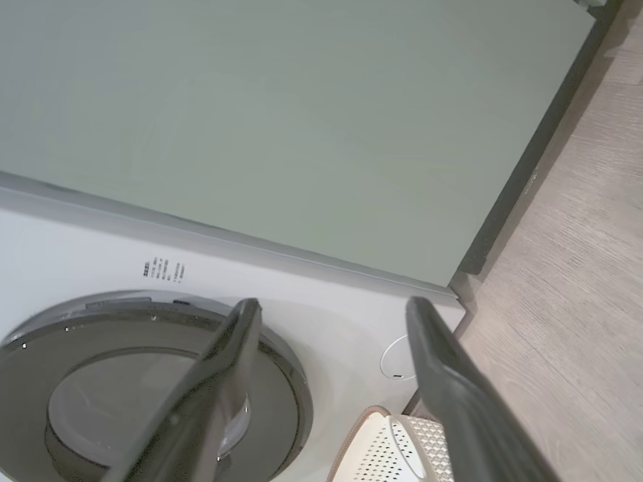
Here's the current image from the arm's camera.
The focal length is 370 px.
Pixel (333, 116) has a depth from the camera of 0.47 metres.
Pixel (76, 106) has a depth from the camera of 0.41 metres.
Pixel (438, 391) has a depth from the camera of 0.08 metres.
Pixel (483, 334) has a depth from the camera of 0.64 metres.
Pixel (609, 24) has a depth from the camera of 0.55 metres.
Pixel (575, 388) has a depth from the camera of 0.46 metres.
